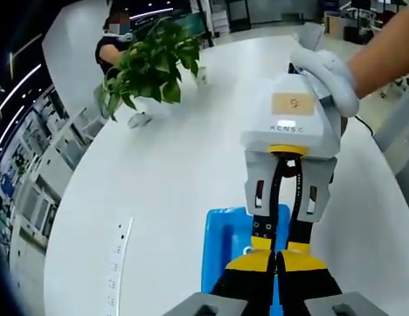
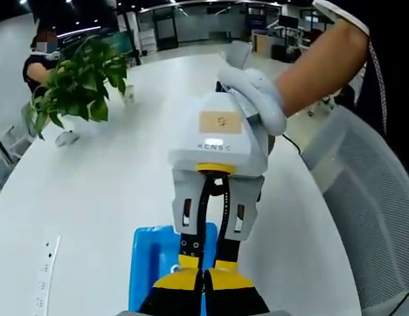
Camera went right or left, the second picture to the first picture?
Left.
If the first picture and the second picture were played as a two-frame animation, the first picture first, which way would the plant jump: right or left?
Left.
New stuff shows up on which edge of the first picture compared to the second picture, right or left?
Left.
